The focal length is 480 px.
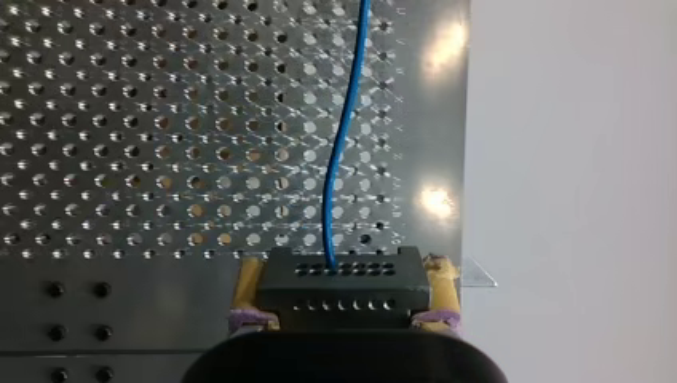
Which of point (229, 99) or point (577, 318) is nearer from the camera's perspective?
point (229, 99)

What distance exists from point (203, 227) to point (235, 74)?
10.8 centimetres

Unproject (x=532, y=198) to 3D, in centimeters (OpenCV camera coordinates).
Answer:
(15.0, -0.5, 37.7)

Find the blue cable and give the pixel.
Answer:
(334, 160)

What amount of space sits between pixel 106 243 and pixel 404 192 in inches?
8.26

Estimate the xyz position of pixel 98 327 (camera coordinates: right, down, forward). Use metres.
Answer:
(-0.167, 0.085, 0.333)

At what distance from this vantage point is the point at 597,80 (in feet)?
1.204

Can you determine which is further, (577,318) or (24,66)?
(577,318)

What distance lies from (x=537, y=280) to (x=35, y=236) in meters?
0.369

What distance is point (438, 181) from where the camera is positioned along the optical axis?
1.141ft

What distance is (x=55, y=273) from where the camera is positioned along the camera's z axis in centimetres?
32.8

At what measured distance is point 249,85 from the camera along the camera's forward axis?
0.330m

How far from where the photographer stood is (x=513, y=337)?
0.390m

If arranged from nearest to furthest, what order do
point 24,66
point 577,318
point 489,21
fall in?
point 24,66, point 489,21, point 577,318

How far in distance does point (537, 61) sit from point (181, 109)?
262 mm

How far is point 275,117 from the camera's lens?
333 mm

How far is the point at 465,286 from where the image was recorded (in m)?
0.375

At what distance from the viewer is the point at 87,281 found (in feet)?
1.083

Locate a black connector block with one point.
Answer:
(342, 276)
